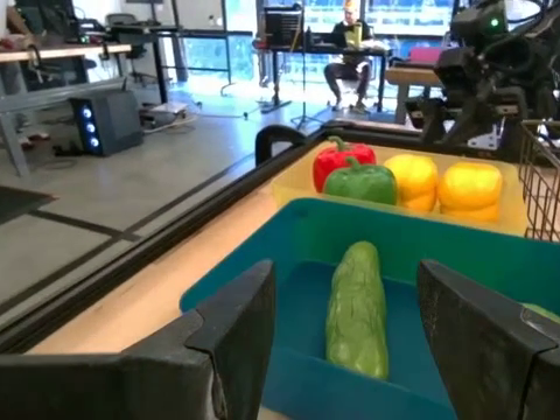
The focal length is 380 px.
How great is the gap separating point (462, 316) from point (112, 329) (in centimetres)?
30.2

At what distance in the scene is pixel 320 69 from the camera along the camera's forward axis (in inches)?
173.43

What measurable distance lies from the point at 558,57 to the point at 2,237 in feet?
8.730

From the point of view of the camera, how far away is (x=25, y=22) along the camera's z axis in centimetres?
329.4

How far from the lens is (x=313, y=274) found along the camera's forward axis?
0.369 metres

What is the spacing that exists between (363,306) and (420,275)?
0.564ft

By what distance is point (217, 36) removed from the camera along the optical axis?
4.437m

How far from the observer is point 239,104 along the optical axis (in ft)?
16.221

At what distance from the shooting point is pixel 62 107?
12.878ft

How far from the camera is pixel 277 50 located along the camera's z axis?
4.240 meters

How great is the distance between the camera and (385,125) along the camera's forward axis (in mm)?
863

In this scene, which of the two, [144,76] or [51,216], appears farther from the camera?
[144,76]

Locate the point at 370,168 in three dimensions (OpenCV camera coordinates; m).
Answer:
(0.100, -0.045, 0.408)

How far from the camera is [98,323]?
1.054 feet

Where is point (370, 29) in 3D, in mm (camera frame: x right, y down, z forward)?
(964, -1914, 3945)

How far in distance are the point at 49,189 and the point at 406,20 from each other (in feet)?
12.153

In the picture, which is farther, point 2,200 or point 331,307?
point 2,200

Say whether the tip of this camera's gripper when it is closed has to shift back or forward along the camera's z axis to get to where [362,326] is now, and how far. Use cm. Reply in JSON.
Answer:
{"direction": "forward", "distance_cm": 13.8}

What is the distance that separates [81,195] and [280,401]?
288.2cm

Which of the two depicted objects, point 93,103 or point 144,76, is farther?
point 144,76

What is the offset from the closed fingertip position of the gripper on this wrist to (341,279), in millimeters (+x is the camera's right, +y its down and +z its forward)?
(31, 36, 195)

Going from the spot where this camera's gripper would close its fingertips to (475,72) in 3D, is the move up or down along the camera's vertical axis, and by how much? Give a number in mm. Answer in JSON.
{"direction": "up", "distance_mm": 217}

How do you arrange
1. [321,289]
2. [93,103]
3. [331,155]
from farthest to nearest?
[93,103] > [331,155] > [321,289]

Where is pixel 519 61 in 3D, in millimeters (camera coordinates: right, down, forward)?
(350, -217, 521)

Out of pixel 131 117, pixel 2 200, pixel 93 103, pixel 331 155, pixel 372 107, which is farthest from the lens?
pixel 372 107

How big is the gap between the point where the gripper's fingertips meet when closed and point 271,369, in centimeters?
14.0

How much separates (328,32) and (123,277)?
4.215 m
